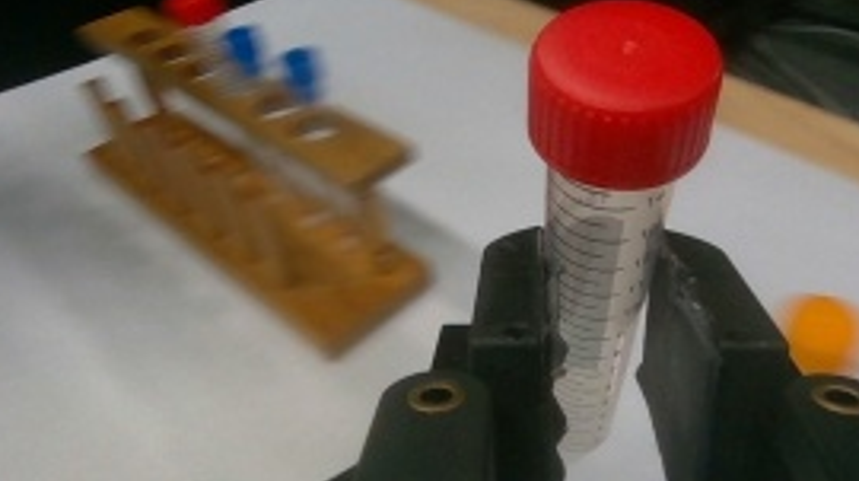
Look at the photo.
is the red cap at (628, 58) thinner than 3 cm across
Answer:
Yes
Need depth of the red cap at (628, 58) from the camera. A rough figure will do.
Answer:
Around 6 cm
